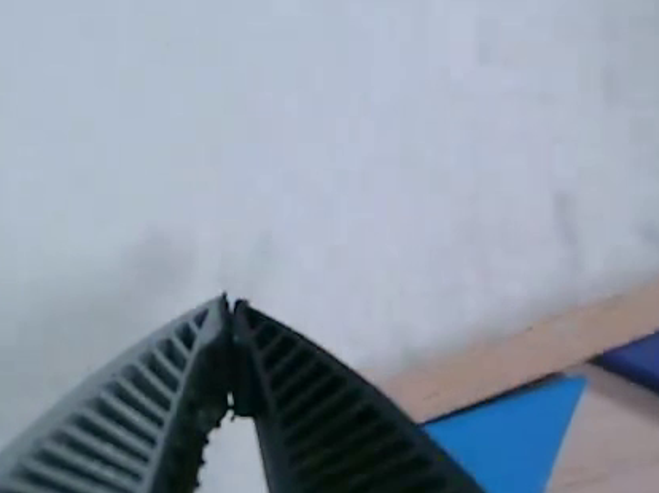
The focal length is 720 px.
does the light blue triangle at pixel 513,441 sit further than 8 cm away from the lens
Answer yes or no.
Yes.
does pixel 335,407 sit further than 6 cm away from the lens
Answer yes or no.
Yes.
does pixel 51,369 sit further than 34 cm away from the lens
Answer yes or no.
No.
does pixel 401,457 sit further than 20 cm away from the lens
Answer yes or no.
No.
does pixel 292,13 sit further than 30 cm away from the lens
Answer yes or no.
No.
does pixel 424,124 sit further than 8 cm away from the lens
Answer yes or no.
Yes.
